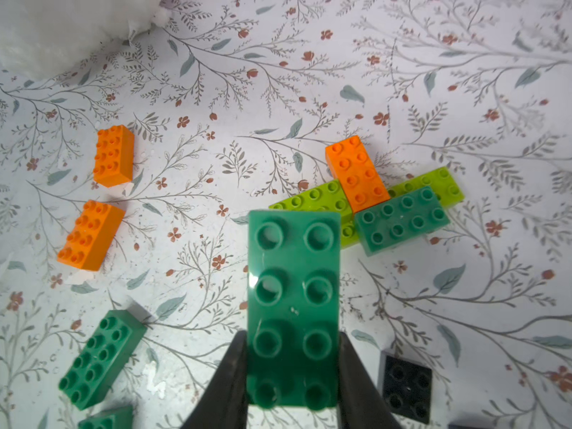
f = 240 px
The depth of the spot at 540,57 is 260 mm.
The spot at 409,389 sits 167 mm from the camera.
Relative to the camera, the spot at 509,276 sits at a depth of 195 mm.
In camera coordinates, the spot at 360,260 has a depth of 218 mm.
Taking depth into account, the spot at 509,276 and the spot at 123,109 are 463 mm apart.
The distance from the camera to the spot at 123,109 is 328 mm.
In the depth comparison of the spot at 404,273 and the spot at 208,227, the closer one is the spot at 404,273.
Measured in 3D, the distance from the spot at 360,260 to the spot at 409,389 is 93 mm.
